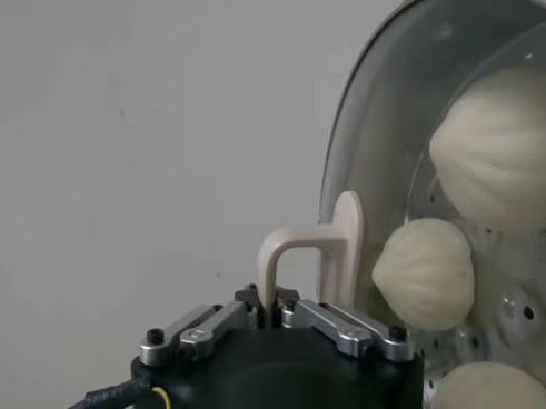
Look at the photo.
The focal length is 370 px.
Q1. What depth would a depth sensor at the camera report for pixel column 13, row 71 (mm)?
A1. About 480 millimeters

Q2. What depth would a depth sensor at the camera report for pixel column 242, row 83 (mm)?
A2. About 509 millimeters

Q3. What depth would a depth sensor at the camera report for pixel column 273, row 106 (mm)?
A3. About 516 millimeters

